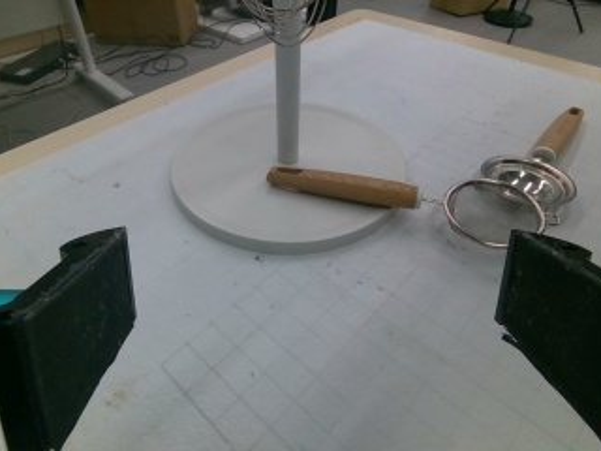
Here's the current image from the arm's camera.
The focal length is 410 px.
What distance is there between pixel (59, 138) and pixel (419, 205)? Answer in metres. -> 0.362
I wonder if pixel (526, 297) is further away from the camera than pixel (419, 205). Yes or no? -> No
Can you tell how far pixel (562, 173) is from the camera? Answer in metres. -> 0.355
Tell me the distance between the camera and pixel (329, 301). Answer in metres. -> 0.273
Pixel (134, 27) from pixel (562, 173), distance? Answer in metres. -> 2.275
I need to know if pixel (134, 27) is closer than 1.2m to the camera. Yes or no? -> No
